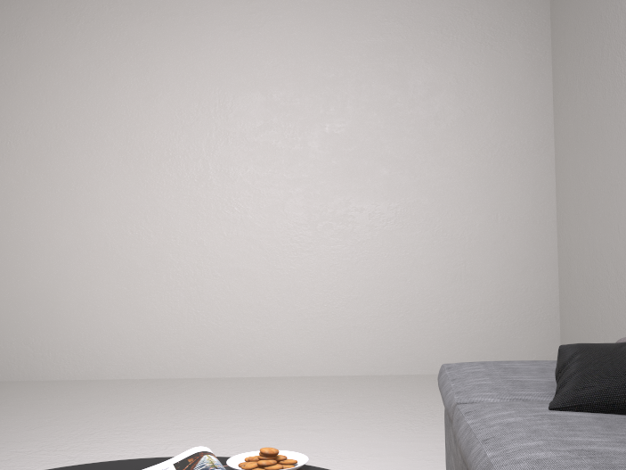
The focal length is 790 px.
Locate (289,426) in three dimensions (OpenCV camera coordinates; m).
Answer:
(-0.12, 1.02, 4.16)

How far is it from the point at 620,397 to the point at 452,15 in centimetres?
454

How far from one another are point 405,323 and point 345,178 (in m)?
1.19

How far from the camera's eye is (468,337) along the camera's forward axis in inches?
233

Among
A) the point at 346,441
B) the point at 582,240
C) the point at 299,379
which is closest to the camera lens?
the point at 346,441

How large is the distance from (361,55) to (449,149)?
97 centimetres

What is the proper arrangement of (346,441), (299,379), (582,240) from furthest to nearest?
(299,379)
(582,240)
(346,441)

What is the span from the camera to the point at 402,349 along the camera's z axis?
19.5ft

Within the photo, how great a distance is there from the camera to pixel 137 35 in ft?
20.3

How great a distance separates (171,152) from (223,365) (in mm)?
1700

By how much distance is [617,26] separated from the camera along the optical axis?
4.41 metres

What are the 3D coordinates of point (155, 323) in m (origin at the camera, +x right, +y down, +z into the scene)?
(-1.23, 0.69, 6.10)

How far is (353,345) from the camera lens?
598 centimetres

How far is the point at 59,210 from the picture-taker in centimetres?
618

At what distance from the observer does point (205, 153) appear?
20.0ft

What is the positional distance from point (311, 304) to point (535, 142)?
206cm

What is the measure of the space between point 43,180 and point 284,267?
2.04 metres

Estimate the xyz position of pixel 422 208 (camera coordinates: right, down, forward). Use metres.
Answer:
(0.82, -0.20, 5.98)

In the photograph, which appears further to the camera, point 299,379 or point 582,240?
point 299,379

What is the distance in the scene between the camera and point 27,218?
6199 millimetres

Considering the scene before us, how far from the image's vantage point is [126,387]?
224 inches

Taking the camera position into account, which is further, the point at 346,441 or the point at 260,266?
the point at 260,266
